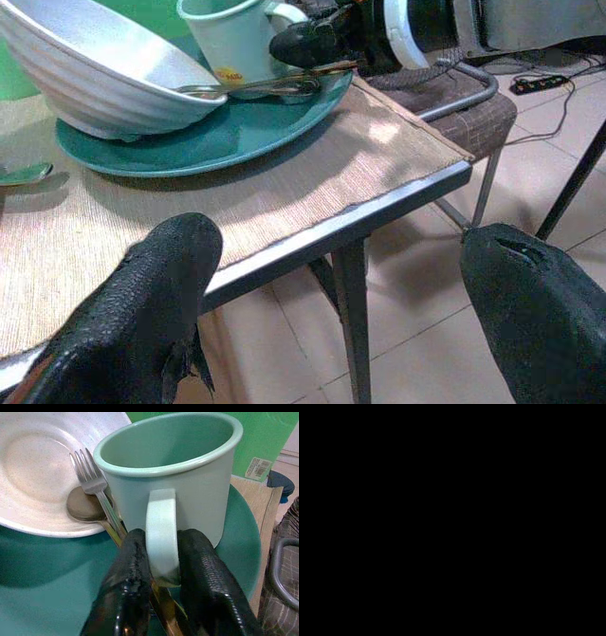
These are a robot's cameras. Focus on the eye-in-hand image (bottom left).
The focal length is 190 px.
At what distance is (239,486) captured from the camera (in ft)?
0.77

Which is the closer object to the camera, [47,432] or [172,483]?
[172,483]

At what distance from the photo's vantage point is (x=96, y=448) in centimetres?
12.1

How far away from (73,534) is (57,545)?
3.0cm

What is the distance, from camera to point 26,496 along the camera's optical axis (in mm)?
167

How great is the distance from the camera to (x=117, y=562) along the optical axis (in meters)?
0.07

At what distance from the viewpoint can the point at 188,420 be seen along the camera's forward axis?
13.6 centimetres

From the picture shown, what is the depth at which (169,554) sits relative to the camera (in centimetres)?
7.3

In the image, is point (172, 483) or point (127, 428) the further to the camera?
point (127, 428)

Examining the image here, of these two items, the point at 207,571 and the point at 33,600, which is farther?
the point at 33,600

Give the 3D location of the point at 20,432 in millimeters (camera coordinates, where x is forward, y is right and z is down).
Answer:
(170, -116, -81)

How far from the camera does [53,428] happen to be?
0.618ft

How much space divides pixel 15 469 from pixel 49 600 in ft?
0.38

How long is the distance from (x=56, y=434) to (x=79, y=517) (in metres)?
0.10

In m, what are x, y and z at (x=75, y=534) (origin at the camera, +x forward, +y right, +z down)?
(0.148, -0.058, 0.009)

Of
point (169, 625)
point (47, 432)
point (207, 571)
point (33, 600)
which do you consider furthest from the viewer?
point (47, 432)

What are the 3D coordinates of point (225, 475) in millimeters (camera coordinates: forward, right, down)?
(102, 41, -25)

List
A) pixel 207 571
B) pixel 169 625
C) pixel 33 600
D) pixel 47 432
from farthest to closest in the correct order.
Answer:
pixel 47 432, pixel 33 600, pixel 169 625, pixel 207 571

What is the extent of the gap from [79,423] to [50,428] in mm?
28

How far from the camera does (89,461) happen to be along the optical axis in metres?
0.19

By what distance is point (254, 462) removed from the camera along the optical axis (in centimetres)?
21.7

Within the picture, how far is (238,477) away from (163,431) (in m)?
0.14
